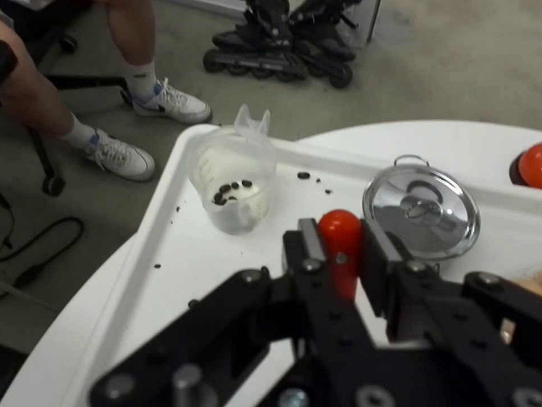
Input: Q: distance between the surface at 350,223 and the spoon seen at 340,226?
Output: Estimated: 0.005 meters.
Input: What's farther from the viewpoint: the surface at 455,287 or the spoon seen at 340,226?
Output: It would be the spoon seen at 340,226.
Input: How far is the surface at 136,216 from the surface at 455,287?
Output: Around 1.179 meters.
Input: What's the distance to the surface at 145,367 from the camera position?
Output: Maybe 0.087 meters.
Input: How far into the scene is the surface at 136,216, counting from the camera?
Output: The camera is 1.217 meters from the surface at 136,216.
